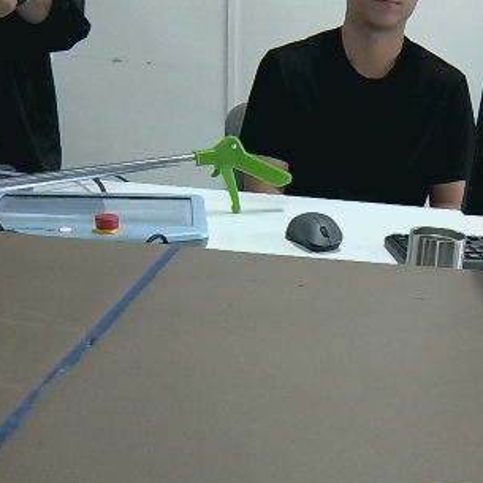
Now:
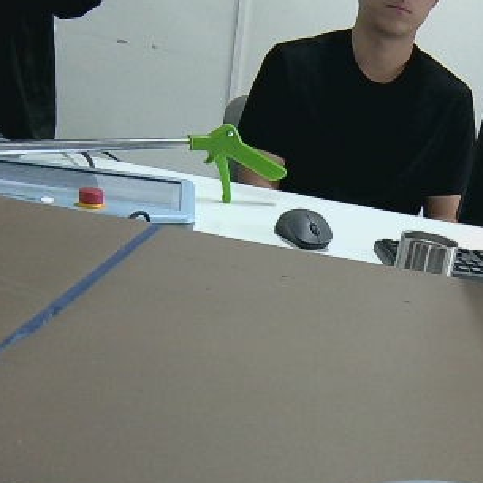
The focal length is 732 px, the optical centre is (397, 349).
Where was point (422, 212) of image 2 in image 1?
[427, 203]
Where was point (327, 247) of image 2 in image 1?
[338, 248]
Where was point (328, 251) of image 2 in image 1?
[340, 252]
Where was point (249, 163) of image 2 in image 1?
[254, 172]
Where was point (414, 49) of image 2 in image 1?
[404, 41]
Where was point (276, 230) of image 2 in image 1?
[287, 236]
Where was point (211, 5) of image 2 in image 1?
[201, 16]
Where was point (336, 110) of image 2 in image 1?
[334, 109]
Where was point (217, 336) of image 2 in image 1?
[245, 351]
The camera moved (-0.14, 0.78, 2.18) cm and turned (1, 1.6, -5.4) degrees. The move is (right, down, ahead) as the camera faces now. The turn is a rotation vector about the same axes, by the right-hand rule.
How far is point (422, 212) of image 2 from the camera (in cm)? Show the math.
Match in image 1: (427, 203)
Lens distortion: small
Without the rotation = (427, 203) rotated by (-1, -1.6, 5.4) degrees = (419, 219)
Parallax in y = 219 - 212 = 7 px, too small to triangulate
Depth ≈ 158.9 cm
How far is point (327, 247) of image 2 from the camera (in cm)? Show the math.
Match in image 1: (338, 248)
Lens distortion: small
Without the rotation = (338, 248) rotated by (-1, -1.6, 5.4) degrees = (327, 255)
Parallax in y = 255 - 247 = 8 px, too small to triangulate
Depth ≈ 105.3 cm
